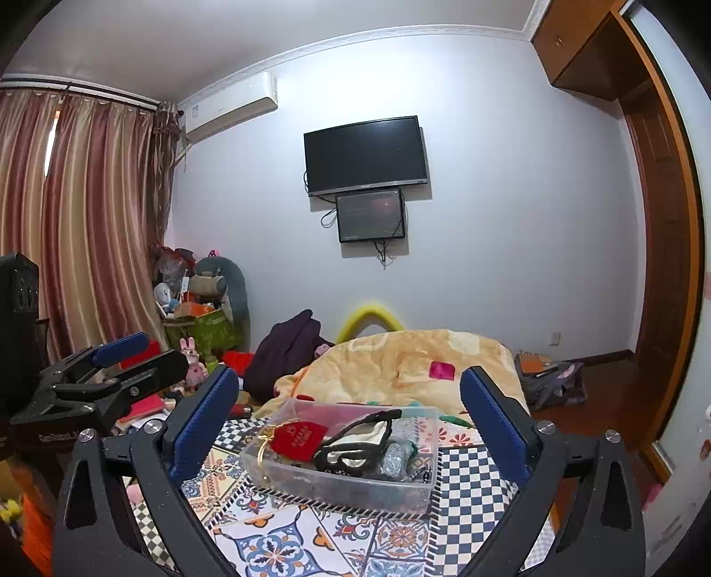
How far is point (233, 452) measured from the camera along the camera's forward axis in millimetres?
404

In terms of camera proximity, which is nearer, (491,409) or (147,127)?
(491,409)

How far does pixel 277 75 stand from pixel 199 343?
201.9 cm

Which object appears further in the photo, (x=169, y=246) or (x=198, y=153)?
(x=169, y=246)

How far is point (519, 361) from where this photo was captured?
54.09 inches

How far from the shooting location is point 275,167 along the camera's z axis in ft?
5.58

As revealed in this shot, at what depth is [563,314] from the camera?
1.42 m

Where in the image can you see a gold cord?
(260, 452)

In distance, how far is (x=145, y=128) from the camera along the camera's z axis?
1.48 m

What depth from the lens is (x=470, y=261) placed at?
1.52 meters

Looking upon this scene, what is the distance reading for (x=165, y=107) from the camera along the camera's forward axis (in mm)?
1557

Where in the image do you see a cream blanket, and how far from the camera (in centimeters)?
(400, 360), 88.1 centimeters

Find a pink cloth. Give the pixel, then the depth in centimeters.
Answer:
(441, 369), 81.2 centimeters

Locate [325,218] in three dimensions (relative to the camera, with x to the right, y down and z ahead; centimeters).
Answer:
(-13.5, -47.8, 169.0)

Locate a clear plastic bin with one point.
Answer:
[311, 482]

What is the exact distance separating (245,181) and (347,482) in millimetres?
1975

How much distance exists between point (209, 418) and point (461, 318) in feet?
5.59

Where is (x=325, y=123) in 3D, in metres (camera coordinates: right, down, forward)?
(-0.147, -1.127, 1.555)

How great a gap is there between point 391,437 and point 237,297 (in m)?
1.69

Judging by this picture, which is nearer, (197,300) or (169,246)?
(197,300)

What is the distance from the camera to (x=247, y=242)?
73.25 inches
